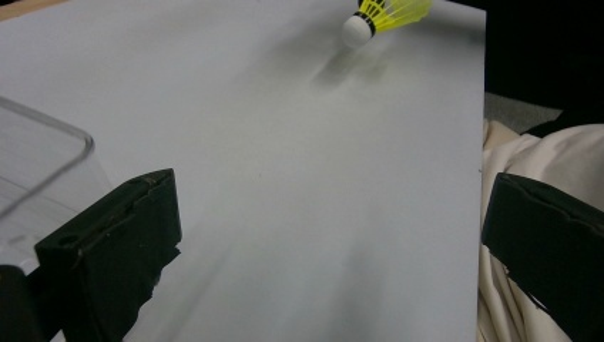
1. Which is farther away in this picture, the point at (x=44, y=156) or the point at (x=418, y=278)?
The point at (x=44, y=156) lies farther out.
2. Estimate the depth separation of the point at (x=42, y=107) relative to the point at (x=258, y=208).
The gap is 0.046 m.
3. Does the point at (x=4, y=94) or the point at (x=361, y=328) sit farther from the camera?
the point at (x=4, y=94)
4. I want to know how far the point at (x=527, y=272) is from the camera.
Roughly 0.075 m from the viewpoint.
